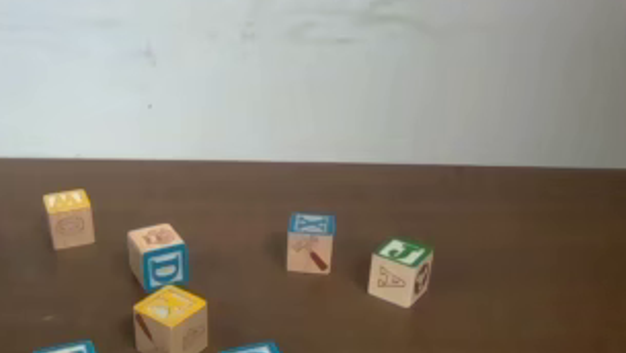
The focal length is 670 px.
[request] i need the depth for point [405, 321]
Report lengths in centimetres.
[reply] 41.6 cm.
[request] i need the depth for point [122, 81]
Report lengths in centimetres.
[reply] 59.4 cm.
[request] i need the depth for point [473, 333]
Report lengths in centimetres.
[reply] 40.7 cm.
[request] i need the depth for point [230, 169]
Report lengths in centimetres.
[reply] 61.6 cm.
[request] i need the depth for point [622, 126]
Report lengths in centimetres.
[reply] 64.9 cm.
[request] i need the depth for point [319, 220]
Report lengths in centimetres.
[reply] 46.2 cm.
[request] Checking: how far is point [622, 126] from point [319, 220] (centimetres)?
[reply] 34.9 cm.
